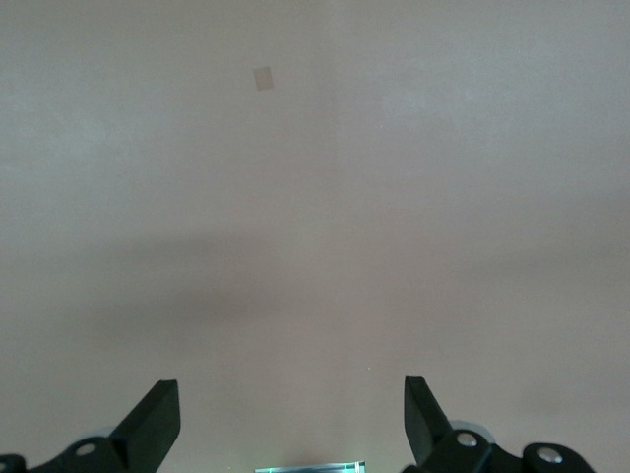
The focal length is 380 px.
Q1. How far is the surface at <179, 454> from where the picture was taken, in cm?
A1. 66.4 cm

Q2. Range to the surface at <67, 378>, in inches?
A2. 24.8 in

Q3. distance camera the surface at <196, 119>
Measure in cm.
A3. 54.0 cm

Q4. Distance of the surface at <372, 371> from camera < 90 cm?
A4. yes

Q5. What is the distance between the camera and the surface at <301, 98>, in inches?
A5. 21.0 in

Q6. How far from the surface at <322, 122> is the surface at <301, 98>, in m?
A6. 0.044 m

